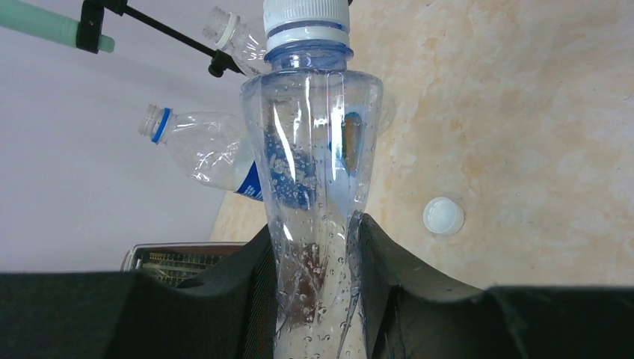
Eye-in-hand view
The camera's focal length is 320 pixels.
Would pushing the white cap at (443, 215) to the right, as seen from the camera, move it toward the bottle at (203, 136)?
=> No.
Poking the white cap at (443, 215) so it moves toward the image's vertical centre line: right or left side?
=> Right.
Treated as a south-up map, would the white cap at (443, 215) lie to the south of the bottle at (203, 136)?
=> No.
